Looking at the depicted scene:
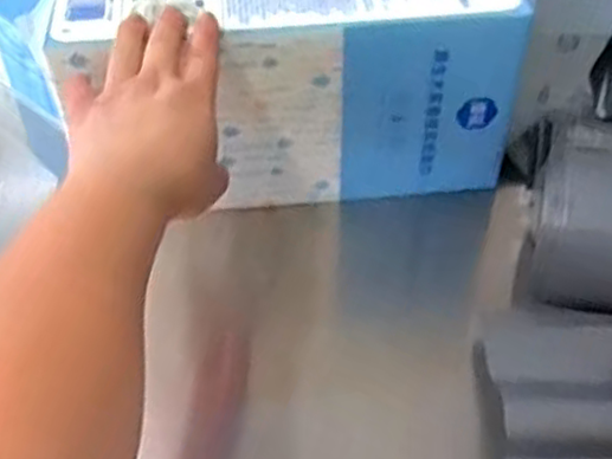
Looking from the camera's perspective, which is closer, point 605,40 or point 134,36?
point 134,36

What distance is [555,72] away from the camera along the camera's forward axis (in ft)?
2.082

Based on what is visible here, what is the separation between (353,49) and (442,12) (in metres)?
0.063

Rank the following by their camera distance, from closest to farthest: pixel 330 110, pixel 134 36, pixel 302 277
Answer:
1. pixel 134 36
2. pixel 330 110
3. pixel 302 277

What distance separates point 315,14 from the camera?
0.542m

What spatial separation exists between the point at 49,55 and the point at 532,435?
1.244 feet

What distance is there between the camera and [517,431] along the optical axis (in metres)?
0.459

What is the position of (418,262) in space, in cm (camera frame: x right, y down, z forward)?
(9.5, 2.8, 69.4)

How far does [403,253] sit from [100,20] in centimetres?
30.6

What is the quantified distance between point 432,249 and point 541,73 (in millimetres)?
165

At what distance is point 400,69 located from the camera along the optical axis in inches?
21.97

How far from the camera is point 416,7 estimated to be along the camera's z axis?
0.544m

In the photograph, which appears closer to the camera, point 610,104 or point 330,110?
point 330,110

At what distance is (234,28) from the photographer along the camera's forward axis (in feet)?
1.737

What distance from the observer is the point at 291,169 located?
24.26 inches

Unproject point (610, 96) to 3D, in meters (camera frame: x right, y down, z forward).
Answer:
(0.246, -0.107, 0.666)

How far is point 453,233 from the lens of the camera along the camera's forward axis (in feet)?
2.257

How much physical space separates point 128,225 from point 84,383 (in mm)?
88

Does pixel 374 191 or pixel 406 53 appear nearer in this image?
pixel 406 53

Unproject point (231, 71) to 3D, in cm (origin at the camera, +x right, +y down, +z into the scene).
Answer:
(-4.9, -10.5, 54.4)

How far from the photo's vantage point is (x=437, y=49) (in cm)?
55.0

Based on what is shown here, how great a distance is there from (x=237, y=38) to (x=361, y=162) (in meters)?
0.141

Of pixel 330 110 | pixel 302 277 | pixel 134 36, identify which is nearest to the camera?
pixel 134 36
